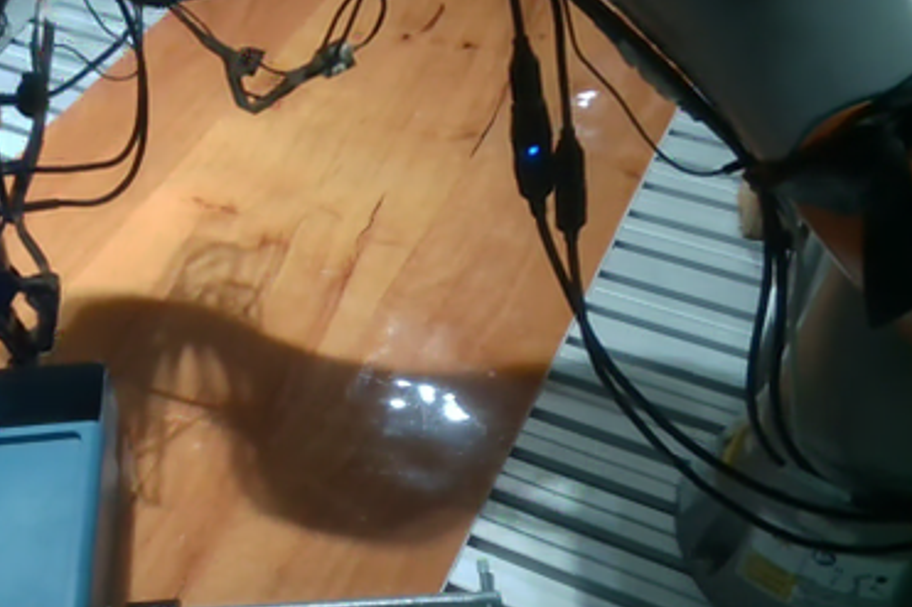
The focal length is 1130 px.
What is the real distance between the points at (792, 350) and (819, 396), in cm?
3.5
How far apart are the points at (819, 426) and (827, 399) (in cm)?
1.7
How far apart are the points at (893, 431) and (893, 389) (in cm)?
2.4
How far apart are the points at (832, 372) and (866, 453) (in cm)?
5.1
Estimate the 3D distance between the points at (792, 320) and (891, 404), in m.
0.08
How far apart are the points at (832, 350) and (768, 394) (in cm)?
4.8
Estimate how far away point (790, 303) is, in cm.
70.7
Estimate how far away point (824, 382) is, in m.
0.68
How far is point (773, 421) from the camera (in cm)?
70.0
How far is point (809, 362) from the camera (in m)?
0.69
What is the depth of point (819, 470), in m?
0.68
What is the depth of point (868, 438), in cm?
66.0
